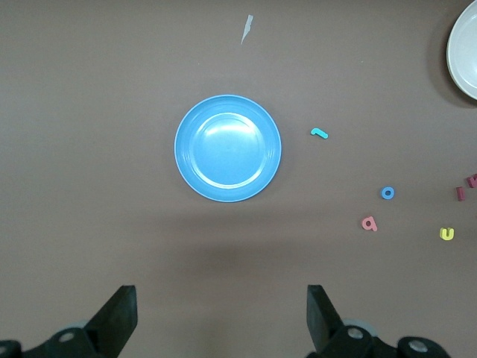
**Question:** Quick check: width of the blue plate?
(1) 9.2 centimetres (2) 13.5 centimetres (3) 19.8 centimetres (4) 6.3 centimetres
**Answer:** 3

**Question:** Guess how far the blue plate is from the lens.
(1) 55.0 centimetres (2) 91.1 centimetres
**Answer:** 1

